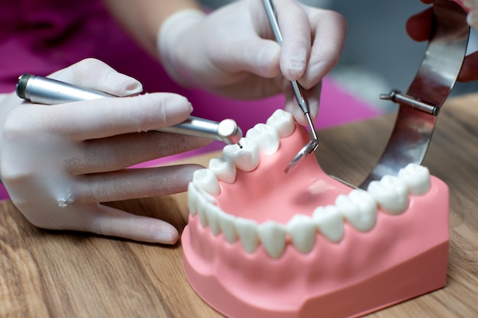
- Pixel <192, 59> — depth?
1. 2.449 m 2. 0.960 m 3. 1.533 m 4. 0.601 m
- 4. 0.601 m
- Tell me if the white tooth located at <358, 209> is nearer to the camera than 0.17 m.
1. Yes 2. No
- 2. No
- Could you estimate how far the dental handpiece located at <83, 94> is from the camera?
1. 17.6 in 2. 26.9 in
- 1. 17.6 in
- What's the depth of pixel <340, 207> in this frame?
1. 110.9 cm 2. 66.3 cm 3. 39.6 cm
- 3. 39.6 cm
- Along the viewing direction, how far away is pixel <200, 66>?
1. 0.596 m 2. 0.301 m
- 1. 0.596 m
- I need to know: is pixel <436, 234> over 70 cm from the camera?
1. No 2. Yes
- 1. No
